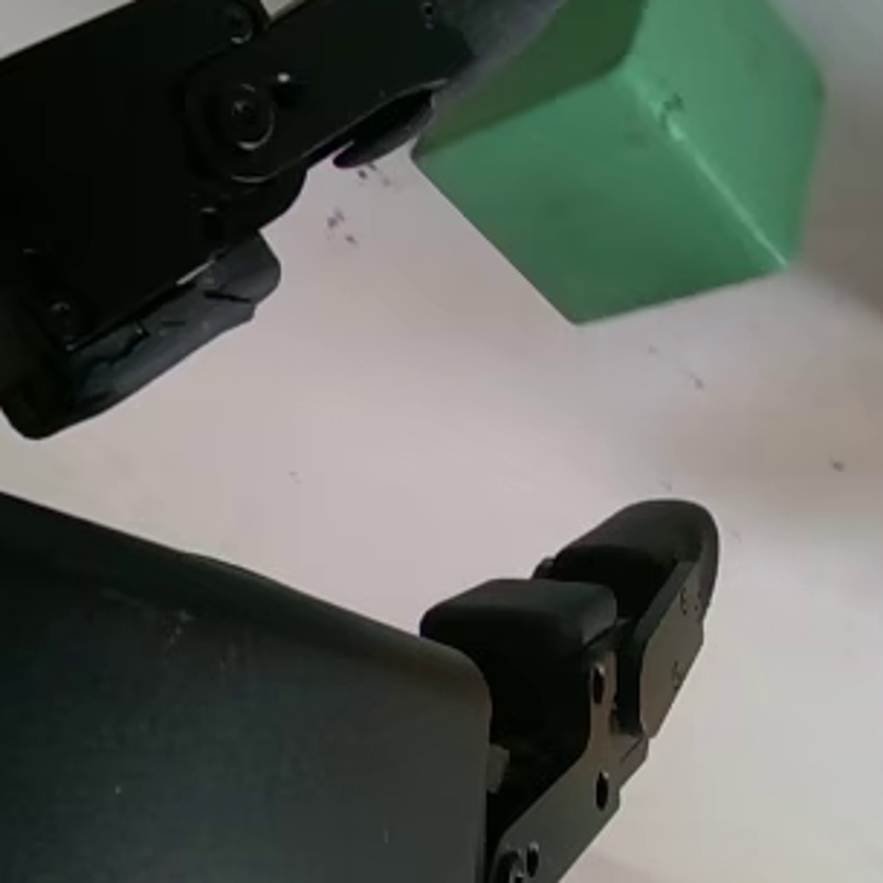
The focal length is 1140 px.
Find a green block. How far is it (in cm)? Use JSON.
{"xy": [632, 160], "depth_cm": 17.4}
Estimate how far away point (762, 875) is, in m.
0.657
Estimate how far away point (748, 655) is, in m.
0.423
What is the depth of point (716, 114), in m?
0.175
